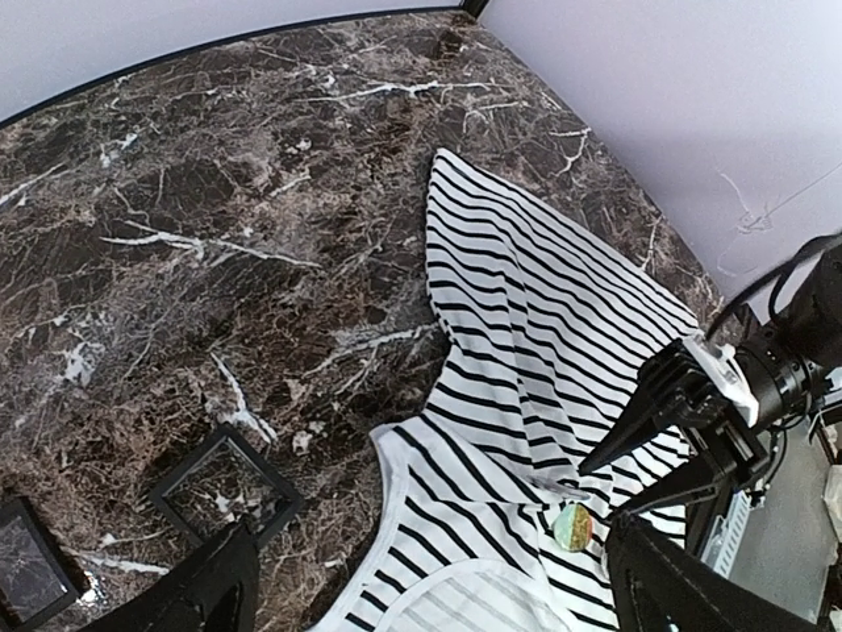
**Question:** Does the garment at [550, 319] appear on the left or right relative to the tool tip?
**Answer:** Right.

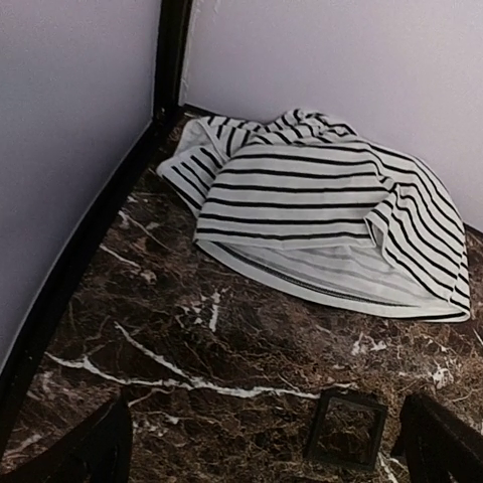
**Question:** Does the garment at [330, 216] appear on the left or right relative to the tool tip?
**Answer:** Right.

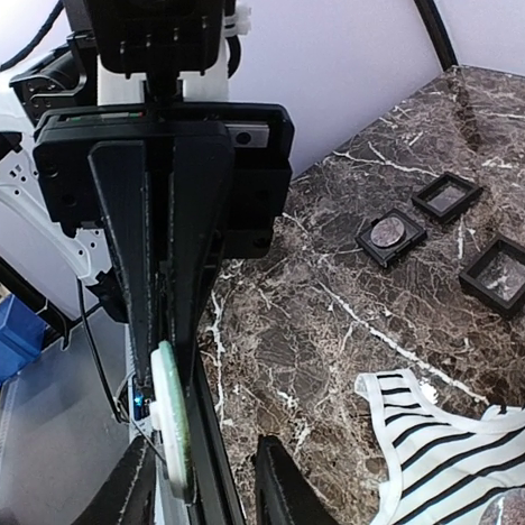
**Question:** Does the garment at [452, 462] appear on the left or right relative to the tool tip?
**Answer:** Right.

